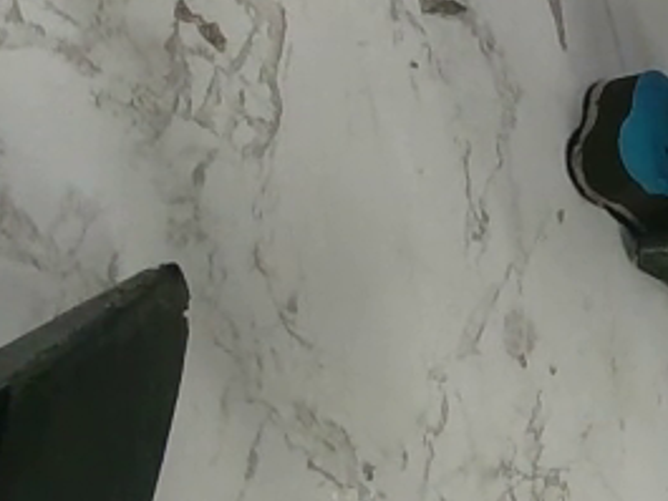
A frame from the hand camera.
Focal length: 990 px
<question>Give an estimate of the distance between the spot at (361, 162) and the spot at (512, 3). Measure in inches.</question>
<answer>2.9 inches</answer>
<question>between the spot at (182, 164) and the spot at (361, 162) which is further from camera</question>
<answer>the spot at (361, 162)</answer>
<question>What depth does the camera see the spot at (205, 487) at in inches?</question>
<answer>7.6 inches</answer>
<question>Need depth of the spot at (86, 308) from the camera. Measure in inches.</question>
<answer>5.1 inches</answer>
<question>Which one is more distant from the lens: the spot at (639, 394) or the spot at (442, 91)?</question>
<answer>the spot at (639, 394)</answer>
